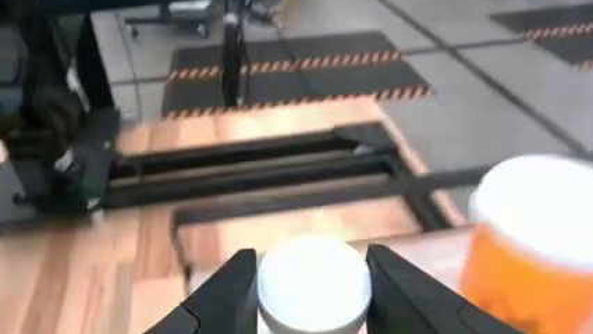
Range to point 468,319? (Unit: m) Answer in a sentence. -> From the viewpoint of this photo, point 468,319 is 0.07 m away.
Are the camera and the spot at 311,333 more than 0.23 m apart? Yes or no? -> No.
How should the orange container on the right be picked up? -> Close the fingers gently around its sides and keep it upright so it doesn't tip over.
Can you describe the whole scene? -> A dark gripper is at the bottom of a blurry view, with a round white object between its fingers and an orange container with a white top to the right. Behind them are a light wood surface and black metal bars. Farther back is a grey floor with dark mats edged in black and orange stripes.
depth of the orange bottle at 551,258
(Unit: m) Answer in a sentence. -> The z-distance from the camera to the orange bottle at 551,258 is 0.13 m.
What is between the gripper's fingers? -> A round white object, possibly a cap
